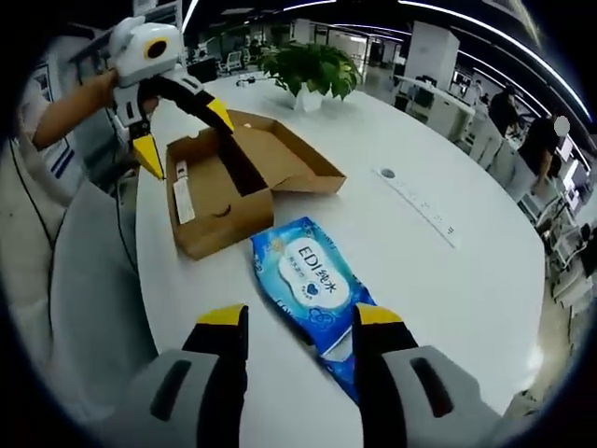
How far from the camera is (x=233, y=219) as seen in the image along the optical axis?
0.896 ft

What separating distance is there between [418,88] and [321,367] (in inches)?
188.96

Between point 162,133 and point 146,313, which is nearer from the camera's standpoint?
point 146,313

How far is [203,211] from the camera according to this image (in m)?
0.355

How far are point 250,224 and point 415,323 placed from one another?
306 millimetres

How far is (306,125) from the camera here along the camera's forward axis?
0.596 metres

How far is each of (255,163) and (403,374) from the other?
32.6 centimetres

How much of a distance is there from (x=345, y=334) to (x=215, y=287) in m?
0.196

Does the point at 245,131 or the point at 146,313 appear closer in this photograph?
the point at 146,313

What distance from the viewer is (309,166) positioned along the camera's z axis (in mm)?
422

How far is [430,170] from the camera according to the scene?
48.4 centimetres

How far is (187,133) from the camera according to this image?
0.587m

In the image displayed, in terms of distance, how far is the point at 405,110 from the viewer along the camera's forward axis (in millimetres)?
2955

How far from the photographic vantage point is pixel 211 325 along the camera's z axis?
3.13 inches

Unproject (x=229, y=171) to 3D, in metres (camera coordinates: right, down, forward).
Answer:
(-0.163, -0.116, 0.432)

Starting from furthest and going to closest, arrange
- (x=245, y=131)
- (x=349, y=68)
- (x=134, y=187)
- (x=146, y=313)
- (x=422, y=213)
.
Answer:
(x=134, y=187) → (x=349, y=68) → (x=245, y=131) → (x=422, y=213) → (x=146, y=313)

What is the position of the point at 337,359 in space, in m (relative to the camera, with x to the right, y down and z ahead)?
(0.044, 0.162, 0.184)

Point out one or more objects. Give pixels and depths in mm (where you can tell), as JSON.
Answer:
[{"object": "potted plant", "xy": [312, 65], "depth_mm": 503}, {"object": "white label", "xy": [183, 197], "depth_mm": 293}, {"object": "brown cardboard shoe box", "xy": [224, 201]}]
